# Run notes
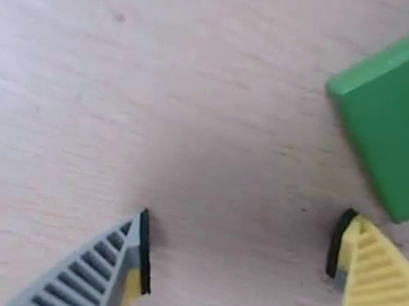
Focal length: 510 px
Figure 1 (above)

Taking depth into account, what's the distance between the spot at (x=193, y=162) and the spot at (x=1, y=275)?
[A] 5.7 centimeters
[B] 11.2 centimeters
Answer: A
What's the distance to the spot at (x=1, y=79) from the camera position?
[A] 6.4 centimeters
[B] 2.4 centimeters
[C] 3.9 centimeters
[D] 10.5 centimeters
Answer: D
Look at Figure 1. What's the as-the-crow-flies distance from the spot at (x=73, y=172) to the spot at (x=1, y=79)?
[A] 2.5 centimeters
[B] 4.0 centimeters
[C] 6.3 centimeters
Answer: A
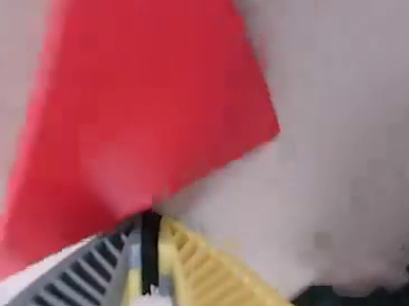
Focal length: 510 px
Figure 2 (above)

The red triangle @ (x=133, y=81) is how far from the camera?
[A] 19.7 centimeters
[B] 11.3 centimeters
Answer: B
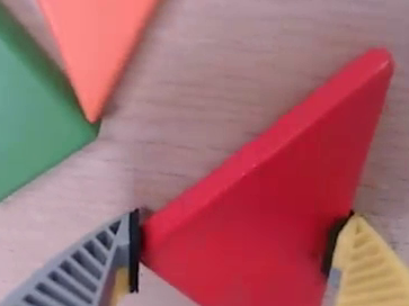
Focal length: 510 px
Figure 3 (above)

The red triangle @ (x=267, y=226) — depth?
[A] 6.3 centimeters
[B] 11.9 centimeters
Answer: B
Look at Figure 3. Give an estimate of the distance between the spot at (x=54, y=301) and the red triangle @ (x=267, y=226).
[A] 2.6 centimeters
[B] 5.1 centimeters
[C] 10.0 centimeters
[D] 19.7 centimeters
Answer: B
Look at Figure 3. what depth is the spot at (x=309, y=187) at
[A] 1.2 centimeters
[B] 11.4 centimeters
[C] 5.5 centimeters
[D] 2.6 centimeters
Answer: B
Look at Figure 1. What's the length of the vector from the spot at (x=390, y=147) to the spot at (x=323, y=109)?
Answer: 1.5 centimeters
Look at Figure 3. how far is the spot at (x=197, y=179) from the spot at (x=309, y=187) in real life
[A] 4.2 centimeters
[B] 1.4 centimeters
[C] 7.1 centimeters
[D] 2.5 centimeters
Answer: D
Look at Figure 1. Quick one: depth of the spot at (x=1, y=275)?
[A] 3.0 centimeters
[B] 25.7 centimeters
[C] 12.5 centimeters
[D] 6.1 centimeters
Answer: C
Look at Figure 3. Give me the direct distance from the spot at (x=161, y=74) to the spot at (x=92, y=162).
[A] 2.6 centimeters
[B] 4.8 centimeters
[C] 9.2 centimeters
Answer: A
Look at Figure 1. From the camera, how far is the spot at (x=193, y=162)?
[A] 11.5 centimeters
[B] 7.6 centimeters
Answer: A
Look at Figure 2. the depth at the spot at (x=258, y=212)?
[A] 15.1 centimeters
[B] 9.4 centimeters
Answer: A
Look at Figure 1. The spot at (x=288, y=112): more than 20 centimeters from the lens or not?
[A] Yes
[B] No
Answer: B
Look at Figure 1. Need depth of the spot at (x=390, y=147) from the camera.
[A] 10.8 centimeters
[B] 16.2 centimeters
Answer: A
